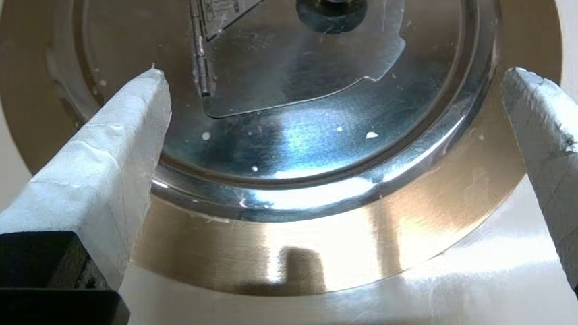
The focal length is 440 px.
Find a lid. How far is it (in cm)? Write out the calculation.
Position in the image: (308, 17)
Edge pixels: (52, 41), (494, 41)
Span in the image = 494 - 52 = 442 px
Physical span ≈ 23.5 cm
Distance from the camera = focal length · physical span / span in the image = 440 · 23.5 / 442 = 23.4 cm
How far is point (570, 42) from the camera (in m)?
0.244
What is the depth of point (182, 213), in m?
0.196
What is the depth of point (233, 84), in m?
0.222
